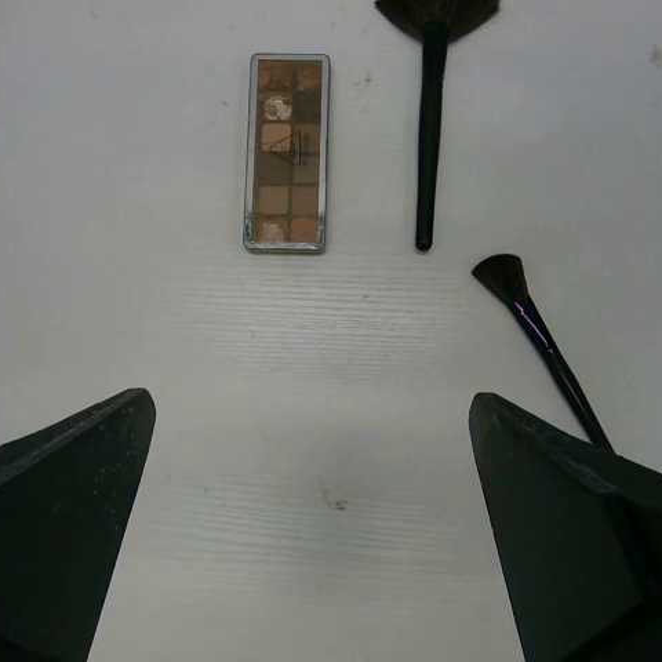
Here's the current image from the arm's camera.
**Camera's-eye view: which sideways move, left or right, would risk hitting the black fan brush at (436, 24)?**
right

**In top-left-origin pixel coordinates, is the y of the black fan brush at (436, 24) minus the y of the brown palette at (286, 192) negative or positive?**
negative

**Which direction, left or right, would the black fan brush at (436, 24) travel in this view if relocated farther from the gripper on the same side?**
right

